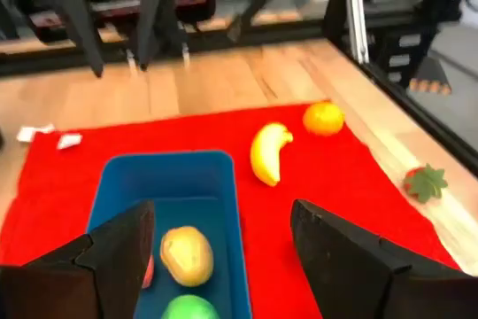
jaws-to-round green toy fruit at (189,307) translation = left 0.017 m, down 0.114 m and forward 0.062 m
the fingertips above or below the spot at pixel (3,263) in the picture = above
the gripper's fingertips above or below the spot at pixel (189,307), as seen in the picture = above
